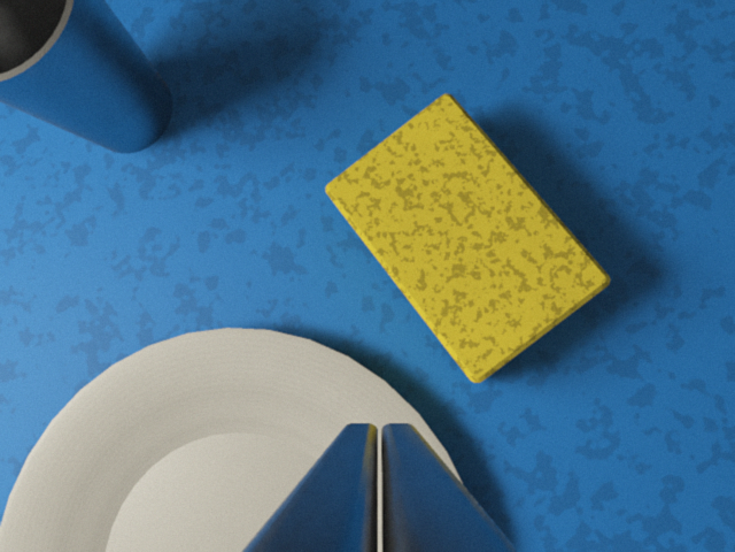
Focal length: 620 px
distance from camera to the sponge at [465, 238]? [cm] 26.2
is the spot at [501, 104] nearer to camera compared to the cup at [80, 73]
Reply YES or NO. NO
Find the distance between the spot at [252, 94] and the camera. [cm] 33.2
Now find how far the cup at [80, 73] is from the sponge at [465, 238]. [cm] 17.4
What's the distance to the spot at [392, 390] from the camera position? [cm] 28.0
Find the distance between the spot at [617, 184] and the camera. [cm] 29.6
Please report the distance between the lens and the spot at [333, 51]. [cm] 32.9
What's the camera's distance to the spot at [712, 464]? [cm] 27.1
